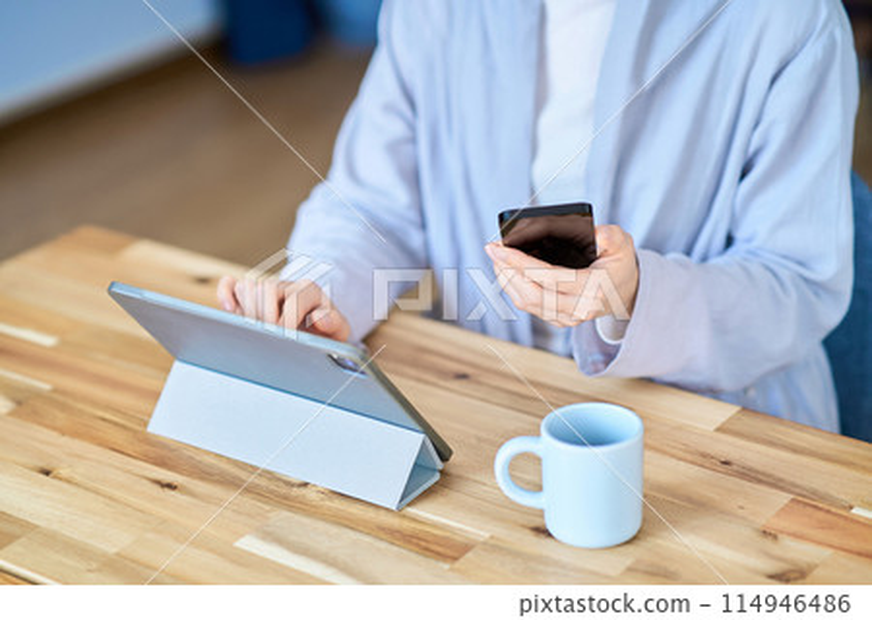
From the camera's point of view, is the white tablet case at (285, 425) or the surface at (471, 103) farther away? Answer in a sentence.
The surface at (471, 103) is farther.
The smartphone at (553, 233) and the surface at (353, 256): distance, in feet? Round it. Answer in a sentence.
The distance is about 1 ft.
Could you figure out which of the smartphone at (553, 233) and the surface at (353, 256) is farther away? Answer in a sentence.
The surface at (353, 256) is further.
